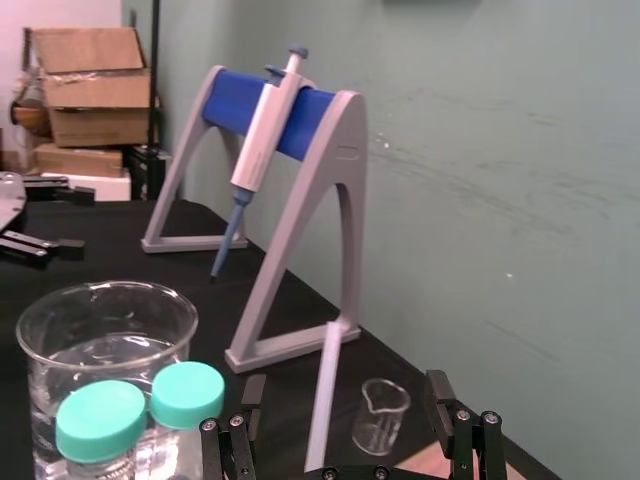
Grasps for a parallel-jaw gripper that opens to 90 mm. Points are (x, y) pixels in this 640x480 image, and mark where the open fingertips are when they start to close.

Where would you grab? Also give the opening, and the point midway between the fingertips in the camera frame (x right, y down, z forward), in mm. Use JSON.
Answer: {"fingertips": [[343, 407], [411, 435]], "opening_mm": 62, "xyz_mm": [45, 150, 337]}

